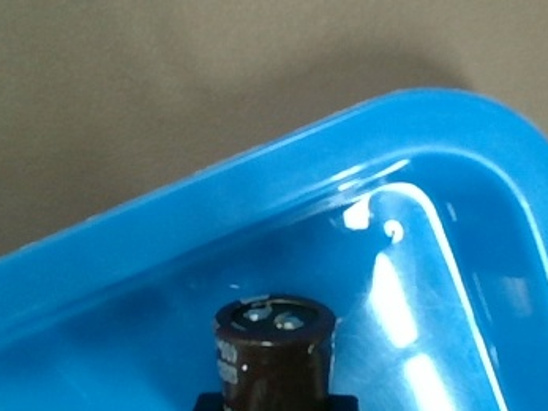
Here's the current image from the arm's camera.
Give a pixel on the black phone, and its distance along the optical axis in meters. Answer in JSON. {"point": null, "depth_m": null}
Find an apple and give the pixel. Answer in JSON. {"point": null}
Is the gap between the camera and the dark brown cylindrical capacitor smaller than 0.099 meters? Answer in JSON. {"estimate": false}
